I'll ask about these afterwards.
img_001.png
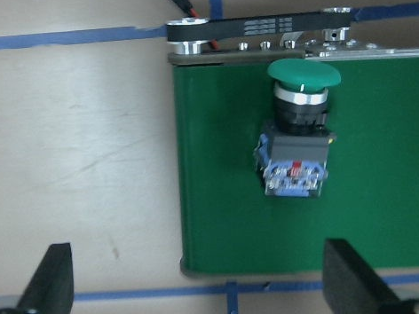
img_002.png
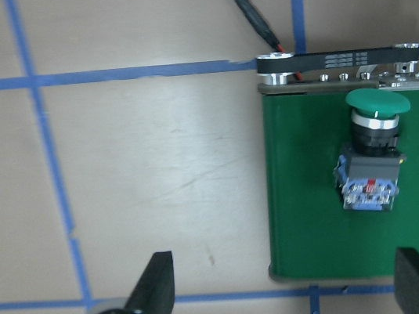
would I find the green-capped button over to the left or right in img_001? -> right
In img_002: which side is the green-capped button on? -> right
